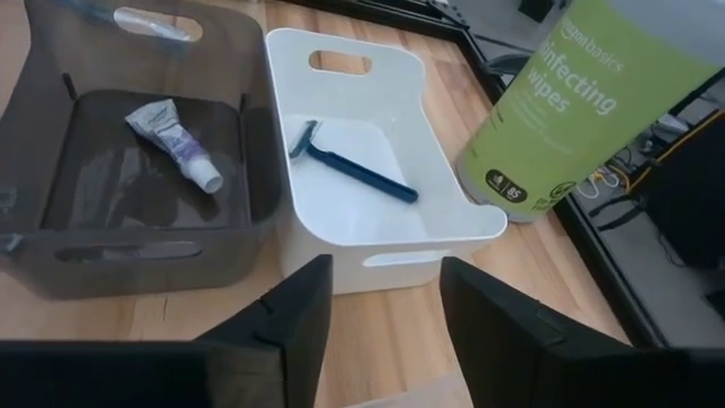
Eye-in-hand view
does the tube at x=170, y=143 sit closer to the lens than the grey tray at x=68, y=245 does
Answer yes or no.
no
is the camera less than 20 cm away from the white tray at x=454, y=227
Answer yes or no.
no
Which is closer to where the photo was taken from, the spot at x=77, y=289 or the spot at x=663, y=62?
spot at x=77, y=289
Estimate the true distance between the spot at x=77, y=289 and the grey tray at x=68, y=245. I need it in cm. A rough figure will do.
6
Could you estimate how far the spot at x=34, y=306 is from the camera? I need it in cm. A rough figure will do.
19
